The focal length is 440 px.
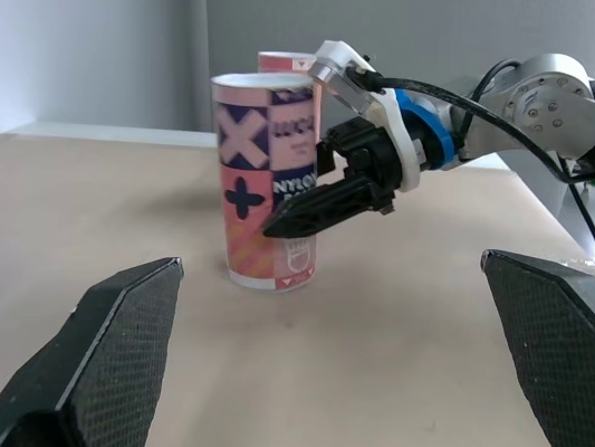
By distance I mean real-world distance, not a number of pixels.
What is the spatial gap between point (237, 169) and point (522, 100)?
0.676ft

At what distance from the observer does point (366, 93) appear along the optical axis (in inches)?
11.66

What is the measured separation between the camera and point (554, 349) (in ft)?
0.239

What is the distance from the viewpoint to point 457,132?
326mm

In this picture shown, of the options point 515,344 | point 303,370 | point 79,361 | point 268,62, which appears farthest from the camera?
point 268,62

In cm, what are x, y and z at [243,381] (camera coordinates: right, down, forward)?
(-3.0, 9.1, 25.1)

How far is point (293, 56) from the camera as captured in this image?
44.9 centimetres

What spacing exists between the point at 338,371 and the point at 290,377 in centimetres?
2.9

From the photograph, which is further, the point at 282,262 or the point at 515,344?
the point at 282,262

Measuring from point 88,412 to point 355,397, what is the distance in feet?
0.661

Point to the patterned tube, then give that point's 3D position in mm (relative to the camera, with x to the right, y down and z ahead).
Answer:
[249,148], at (-32, -50, 296)

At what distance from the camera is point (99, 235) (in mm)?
414

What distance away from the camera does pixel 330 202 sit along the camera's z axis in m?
0.309

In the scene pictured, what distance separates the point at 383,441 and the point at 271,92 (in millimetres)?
211

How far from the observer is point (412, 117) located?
12.70 inches

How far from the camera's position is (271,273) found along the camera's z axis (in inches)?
12.91

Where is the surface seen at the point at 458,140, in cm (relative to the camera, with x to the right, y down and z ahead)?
(12.1, -6.2, 32.6)

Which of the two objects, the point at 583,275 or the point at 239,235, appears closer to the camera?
the point at 583,275
